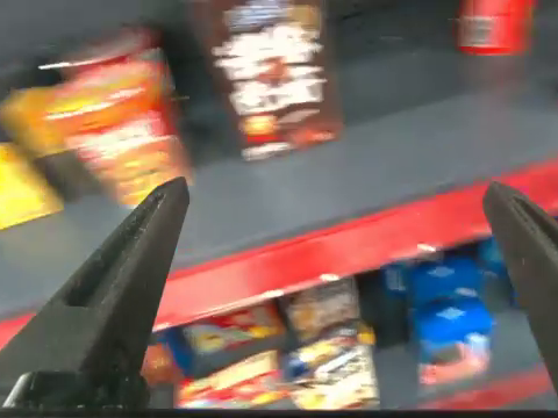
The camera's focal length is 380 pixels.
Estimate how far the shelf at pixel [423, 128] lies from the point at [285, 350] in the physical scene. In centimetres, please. 40.8
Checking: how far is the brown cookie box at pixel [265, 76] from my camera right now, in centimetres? 33.6
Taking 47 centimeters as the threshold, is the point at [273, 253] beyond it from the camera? No
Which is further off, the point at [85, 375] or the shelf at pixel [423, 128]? shelf at pixel [423, 128]
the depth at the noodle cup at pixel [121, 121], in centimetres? 30.4
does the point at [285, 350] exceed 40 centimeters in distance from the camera Yes
